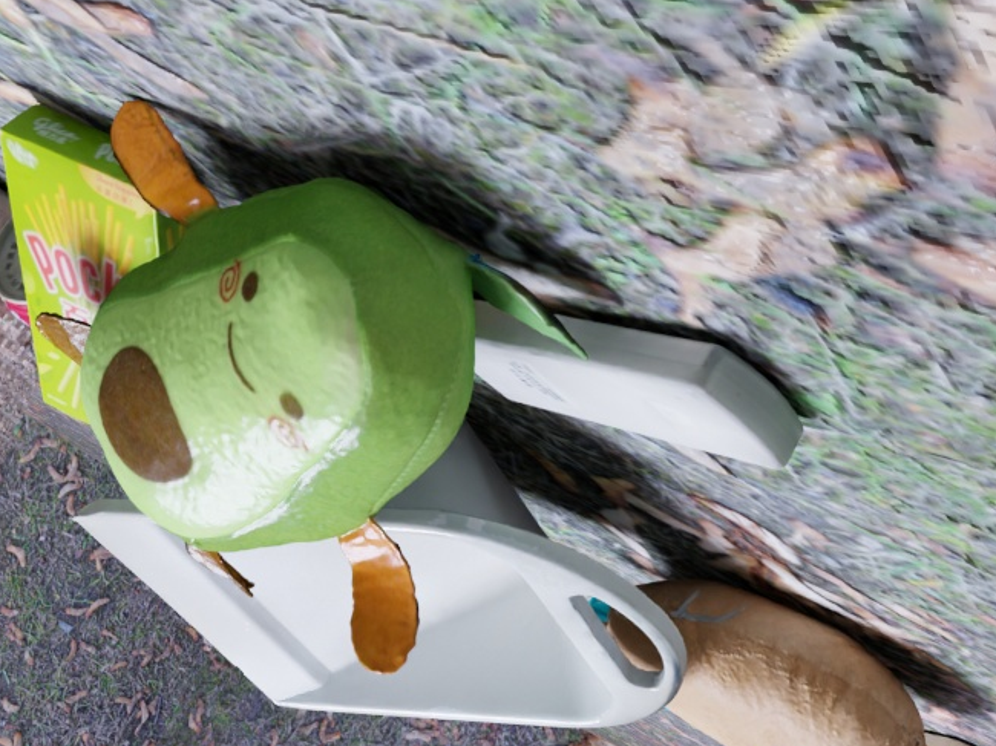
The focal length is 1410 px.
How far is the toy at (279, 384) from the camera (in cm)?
51.3
